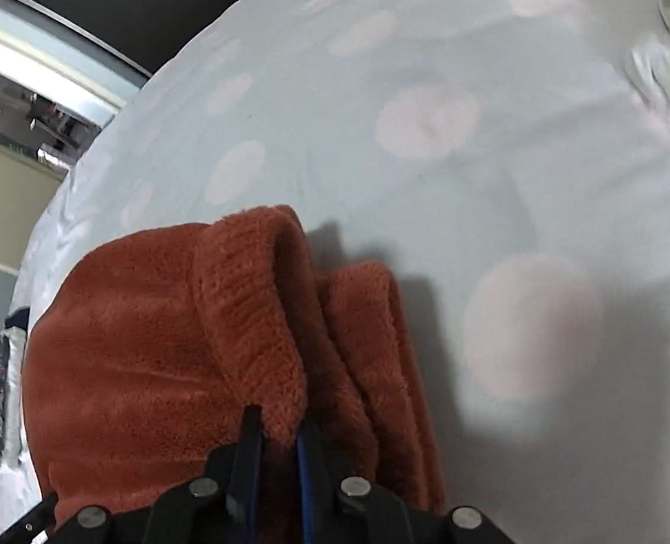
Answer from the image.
Operator: Please report the distance between the lens and pixel (476, 86). Use centimeters. Round it. Number only.
Robot: 22
Operator: For pixel (132, 27) and pixel (514, 233), how much farther from the camera is the first? Use centimeters. Round it. Number only.
Robot: 105
Operator: Which one is more distant from the lens: pixel (98, 186) or pixel (502, 229)?
Robot: pixel (98, 186)
Operator: I'd like to know the distance between pixel (98, 186) and pixel (476, 86). Use centimeters. Round it. Number only.
Robot: 74
Operator: Please tell me the depth of pixel (351, 440) as seen from the camera. Use centimeters. Round it. Number only.
Robot: 12
